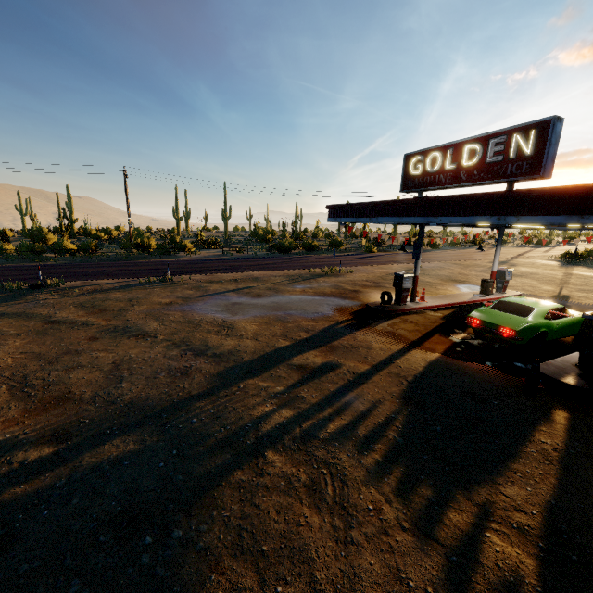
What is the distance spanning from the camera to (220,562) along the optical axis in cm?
358

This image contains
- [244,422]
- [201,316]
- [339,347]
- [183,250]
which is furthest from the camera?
[183,250]

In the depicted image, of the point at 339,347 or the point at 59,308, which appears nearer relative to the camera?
the point at 339,347

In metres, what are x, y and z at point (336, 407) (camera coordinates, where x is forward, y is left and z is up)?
(6.56, -0.89, -2.45)

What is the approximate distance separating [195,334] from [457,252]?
40349 mm

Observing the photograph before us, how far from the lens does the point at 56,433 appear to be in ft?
18.6

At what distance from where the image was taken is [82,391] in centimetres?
699

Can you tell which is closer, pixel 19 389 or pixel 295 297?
pixel 19 389

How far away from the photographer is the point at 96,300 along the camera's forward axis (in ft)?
46.5

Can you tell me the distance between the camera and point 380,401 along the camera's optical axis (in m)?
6.80

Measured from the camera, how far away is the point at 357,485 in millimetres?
4621

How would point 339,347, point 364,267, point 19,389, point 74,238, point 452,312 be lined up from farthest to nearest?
point 74,238 > point 364,267 > point 452,312 > point 339,347 > point 19,389

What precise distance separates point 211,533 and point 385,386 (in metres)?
4.95

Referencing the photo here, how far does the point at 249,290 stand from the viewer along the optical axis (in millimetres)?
16875

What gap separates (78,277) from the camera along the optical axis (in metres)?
18.6

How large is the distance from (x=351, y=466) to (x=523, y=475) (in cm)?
280

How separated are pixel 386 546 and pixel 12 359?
10.5 m

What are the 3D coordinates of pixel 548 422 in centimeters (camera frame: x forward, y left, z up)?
(615, -524, -262)

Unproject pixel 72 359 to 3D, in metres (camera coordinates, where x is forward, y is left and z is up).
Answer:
(8.47, 6.39, -1.81)

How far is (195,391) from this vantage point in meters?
7.03

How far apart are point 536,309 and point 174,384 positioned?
11.4 meters

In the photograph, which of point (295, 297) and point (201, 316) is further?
point (295, 297)

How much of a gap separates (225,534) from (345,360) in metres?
5.53
